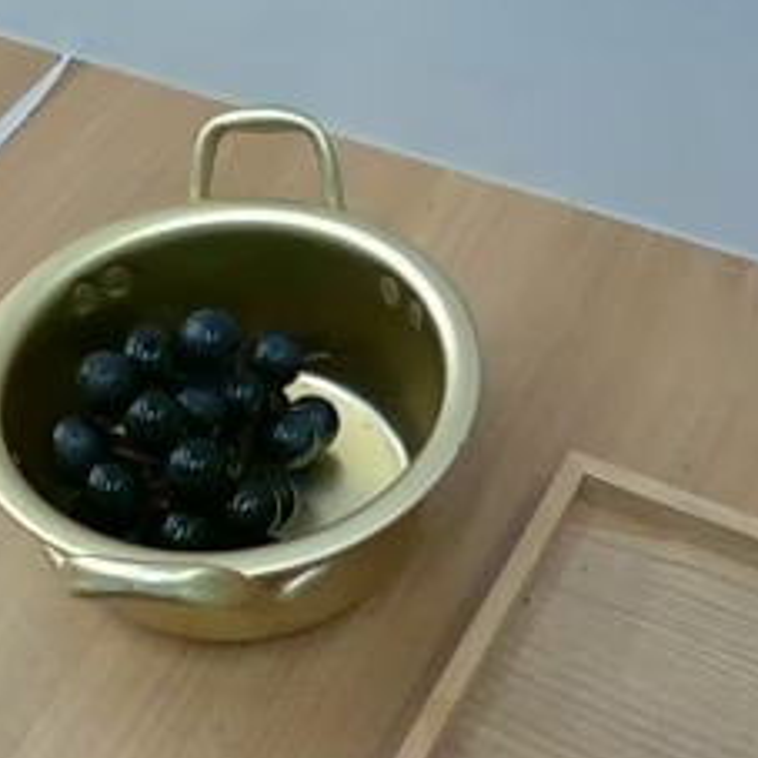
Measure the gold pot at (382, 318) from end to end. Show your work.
True span ≈ 16.0 cm
Endpoints: (90, 235), (380, 580)
Apparent span = √((380 - 90)² + (580 - 235)²) = 451 px
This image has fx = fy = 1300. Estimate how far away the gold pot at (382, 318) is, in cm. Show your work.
Distance from the camera = focal length · true span / apparent span = 1300 · 16.0 / 451 = 46.1 cm
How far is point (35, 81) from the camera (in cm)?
63.3
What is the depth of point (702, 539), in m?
0.441
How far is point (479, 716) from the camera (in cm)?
41.1
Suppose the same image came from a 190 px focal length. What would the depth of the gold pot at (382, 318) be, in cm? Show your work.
Distance from the camera = focal length · true span / apparent span = 190 · 16.0 / 451 = 6.7 cm
